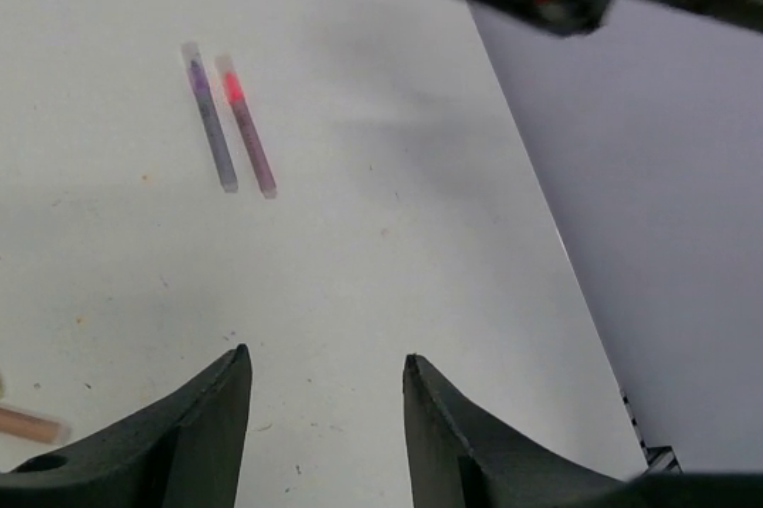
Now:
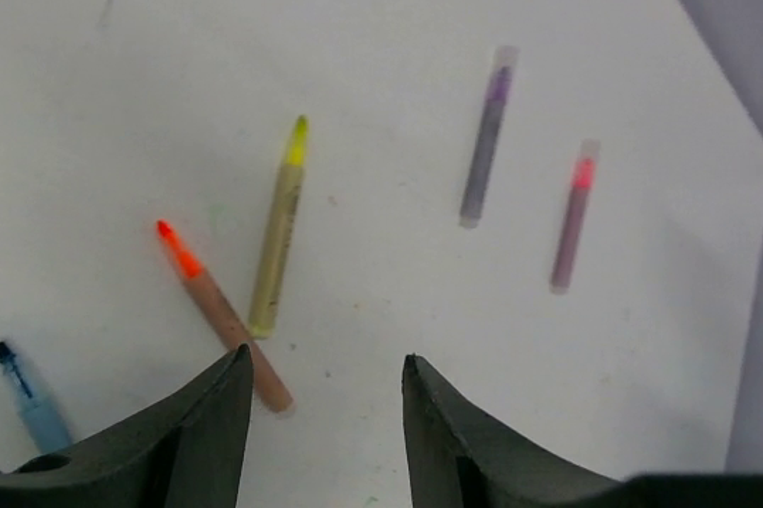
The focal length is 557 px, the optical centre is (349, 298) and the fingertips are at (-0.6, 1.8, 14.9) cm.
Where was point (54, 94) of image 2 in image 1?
out of view
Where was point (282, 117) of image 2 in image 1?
out of view
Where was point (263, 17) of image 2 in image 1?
out of view
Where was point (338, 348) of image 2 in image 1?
[82, 361]
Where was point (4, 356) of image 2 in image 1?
out of view
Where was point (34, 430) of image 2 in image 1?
out of view
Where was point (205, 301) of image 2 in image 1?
out of view
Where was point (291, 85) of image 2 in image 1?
out of view
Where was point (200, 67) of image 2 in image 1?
out of view
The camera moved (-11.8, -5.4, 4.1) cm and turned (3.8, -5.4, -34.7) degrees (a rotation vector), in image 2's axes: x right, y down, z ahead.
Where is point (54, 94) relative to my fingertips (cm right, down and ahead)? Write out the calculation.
Same point in image 1: out of view, so can't triangulate
Depth: about 20.3 cm
Right of the camera: about -10.9 cm
Down from the camera: about -7.5 cm
Offset = (right, down, depth) - fingertips = (-10.9, -7.5, 20.3) - (-0.6, 1.8, 14.9) = (-10.3, -9.3, 5.4) cm
Is that point where the fingertips would close? no
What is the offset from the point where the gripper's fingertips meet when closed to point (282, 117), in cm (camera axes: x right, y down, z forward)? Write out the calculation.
Same point in image 1: out of view, so can't triangulate
Depth: about 26.2 cm
Right of the camera = (x - centre x) * depth / focal length = (282 - 349) * 26.2 / 557 = -3.2 cm
Down from the camera = (y - centre y) * depth / focal length = (117 - 298) * 26.2 / 557 = -8.5 cm
Offset = (right, down, depth) - fingertips = (-3.2, -8.5, 26.2) - (-0.6, 1.8, 14.9) = (-2.6, -10.3, 11.3) cm
Is that point where the fingertips would close? no
